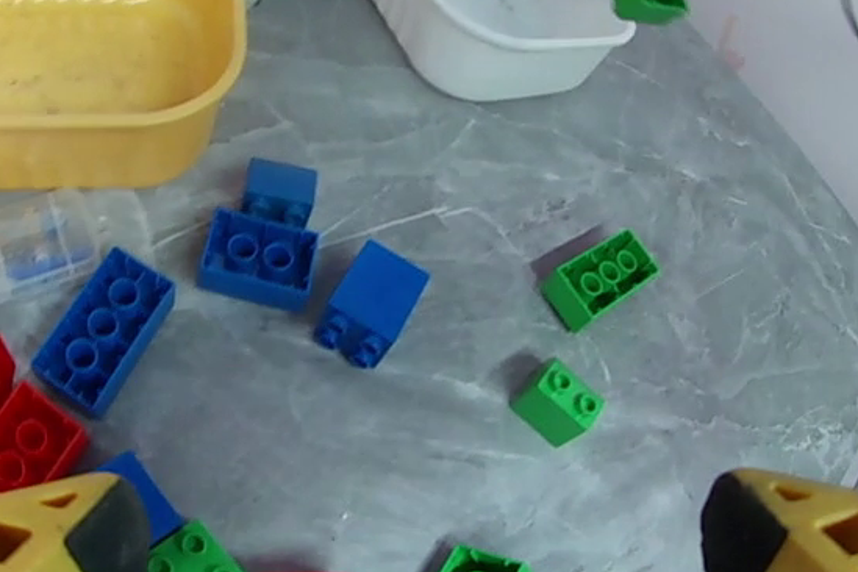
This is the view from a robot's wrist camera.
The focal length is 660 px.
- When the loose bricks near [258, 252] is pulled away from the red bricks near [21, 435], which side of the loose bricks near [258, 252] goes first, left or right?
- right
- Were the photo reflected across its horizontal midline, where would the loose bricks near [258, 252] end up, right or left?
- left
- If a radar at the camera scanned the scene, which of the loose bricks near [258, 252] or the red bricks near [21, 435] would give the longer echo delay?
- the loose bricks
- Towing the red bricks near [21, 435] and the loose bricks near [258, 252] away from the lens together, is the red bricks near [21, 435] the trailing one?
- yes
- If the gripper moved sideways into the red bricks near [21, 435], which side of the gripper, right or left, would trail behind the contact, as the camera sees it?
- right
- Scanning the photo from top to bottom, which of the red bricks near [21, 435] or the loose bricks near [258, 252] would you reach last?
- the red bricks
